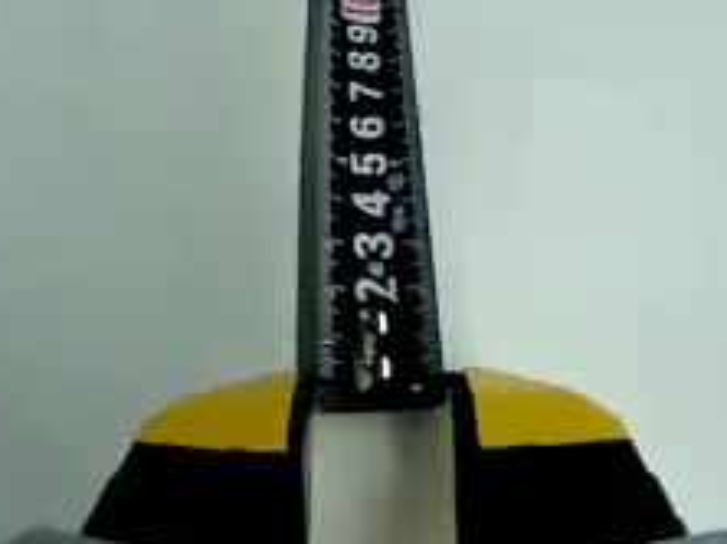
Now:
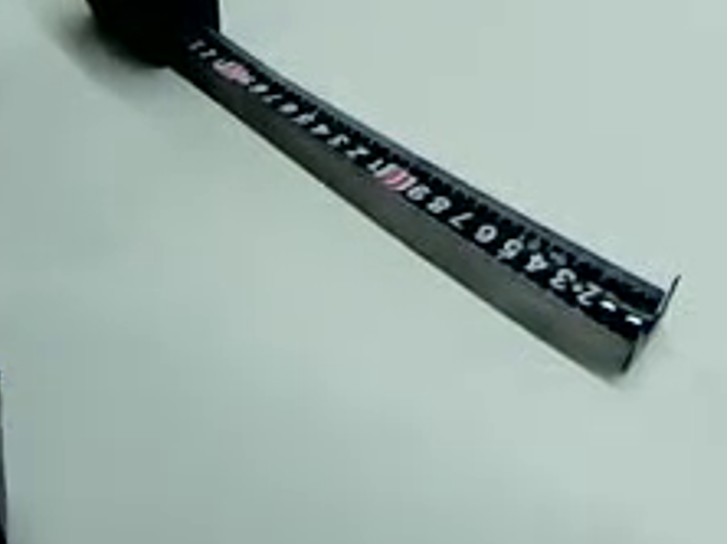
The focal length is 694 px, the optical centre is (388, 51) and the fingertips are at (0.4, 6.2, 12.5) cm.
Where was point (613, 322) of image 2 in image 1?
[360, 334]
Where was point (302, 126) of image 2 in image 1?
out of view
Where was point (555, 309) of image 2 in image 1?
[331, 268]
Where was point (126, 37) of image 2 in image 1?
out of view
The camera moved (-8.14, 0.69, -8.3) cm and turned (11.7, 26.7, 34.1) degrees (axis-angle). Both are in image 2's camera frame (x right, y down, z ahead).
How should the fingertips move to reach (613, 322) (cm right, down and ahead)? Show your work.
Same point in image 1: (360, 334)
Lens distortion: large, but it has little effect on this depth
Corrected for the turn = (360, 334) rotated by (-11.7, -26.7, -34.1) degrees = (260, 604)
Parallax in x = 260 − 613 = -353 px
Pixels from centre = 260 − 388 = -128 px
Depth = (focal length × move right − pixels from centre × move ahead) ÷ parallax = (694 × (-8.14) − (-128) × (-8.3)) ÷ (-353) = (-5649.16 − 1062.4) ÷ (-353) = -6711.56 ÷ (-353) = 19.0 cm
Right of the camera ≈ 6.8 cm
Down from the camera ≈ 8.2 cm
Offset = (right, down, depth) − fingertips = (6.8, 8.2, 19.0) − (0.4, 6.2, 12.5) = (6.4, 2.0, 6.5) cm
Between the fingers? no
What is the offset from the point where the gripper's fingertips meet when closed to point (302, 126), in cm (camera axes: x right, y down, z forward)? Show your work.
Same point in image 1: out of view, so can't triangulate
Depth by eye ≈ 26.8 cm
Right of the camera = (x − centre x) × depth ÷ focal length = (302 − 388) × 26.8 ÷ 694 = -3.3 cm
Down from the camera = (y − centre y) × depth ÷ focal length = (126 − 51) × 26.8 ÷ 694 = 2.9 cm
Offset = (right, down, depth) − fingertips = (-3.3, 2.9, 26.8) − (0.4, 6.2, 12.5) = (-3.7, -3.3, 14.3) cm
Between the fingers? no
